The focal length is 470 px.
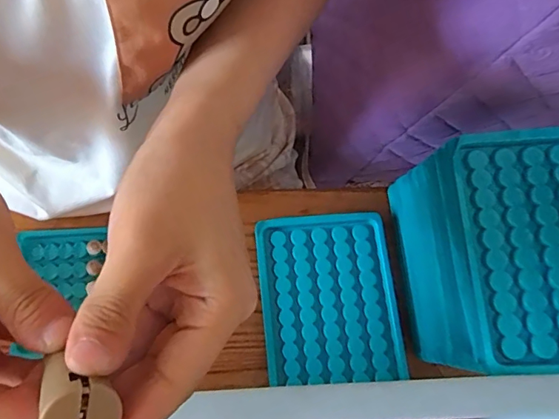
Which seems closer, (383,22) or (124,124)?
(124,124)

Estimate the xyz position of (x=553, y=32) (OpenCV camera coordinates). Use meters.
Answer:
(0.139, -0.092, 0.258)

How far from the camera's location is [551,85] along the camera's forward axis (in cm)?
31.3

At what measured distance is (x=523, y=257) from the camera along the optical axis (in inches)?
11.16

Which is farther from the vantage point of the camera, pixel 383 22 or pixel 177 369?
pixel 383 22

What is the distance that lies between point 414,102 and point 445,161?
0.068 metres

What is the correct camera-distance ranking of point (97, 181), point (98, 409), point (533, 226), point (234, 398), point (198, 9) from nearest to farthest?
point (98, 409) → point (198, 9) → point (234, 398) → point (533, 226) → point (97, 181)

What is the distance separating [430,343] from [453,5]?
21.6 centimetres

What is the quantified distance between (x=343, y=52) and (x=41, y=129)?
0.871 feet

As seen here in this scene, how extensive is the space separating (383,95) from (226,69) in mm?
190

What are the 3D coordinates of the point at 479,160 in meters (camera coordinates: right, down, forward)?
(0.114, -0.030, 0.291)

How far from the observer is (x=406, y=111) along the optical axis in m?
0.361

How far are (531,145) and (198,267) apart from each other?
8.73 inches

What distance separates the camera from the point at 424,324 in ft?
1.145

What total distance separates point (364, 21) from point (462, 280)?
21.6 cm

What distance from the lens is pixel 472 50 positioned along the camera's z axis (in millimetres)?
282

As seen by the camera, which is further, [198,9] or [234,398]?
[234,398]

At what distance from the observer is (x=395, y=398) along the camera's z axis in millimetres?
252

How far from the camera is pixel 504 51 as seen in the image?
277 millimetres

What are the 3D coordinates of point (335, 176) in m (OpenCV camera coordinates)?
(0.055, -0.036, 0.506)

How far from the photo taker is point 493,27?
0.263 meters

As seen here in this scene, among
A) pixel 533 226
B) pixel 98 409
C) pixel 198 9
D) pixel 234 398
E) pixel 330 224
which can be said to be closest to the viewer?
pixel 98 409

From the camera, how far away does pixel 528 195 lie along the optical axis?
0.290 metres
